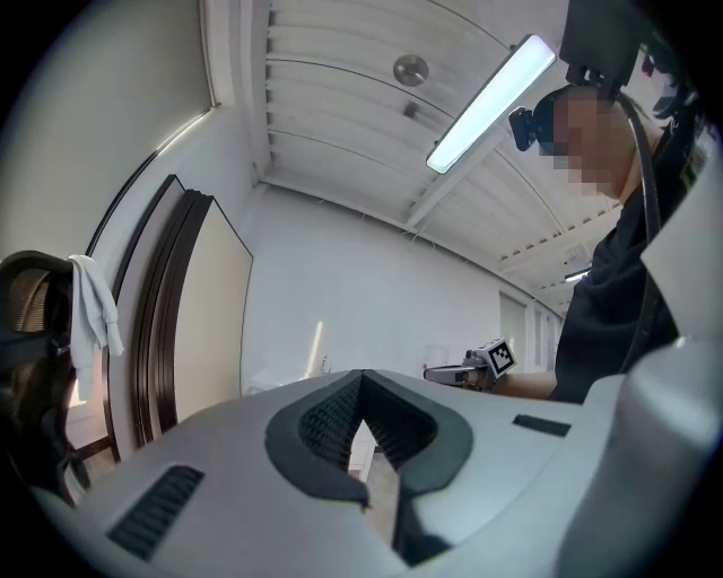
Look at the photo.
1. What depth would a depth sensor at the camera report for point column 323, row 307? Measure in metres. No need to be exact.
1.7
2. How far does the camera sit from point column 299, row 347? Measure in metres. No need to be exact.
1.6
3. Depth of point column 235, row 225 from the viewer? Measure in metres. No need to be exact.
1.6
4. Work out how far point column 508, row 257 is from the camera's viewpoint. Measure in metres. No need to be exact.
2.4
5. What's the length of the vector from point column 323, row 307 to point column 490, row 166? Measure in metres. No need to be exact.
2.2
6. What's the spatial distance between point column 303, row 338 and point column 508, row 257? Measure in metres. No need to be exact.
3.4
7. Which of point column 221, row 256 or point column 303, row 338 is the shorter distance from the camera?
point column 221, row 256
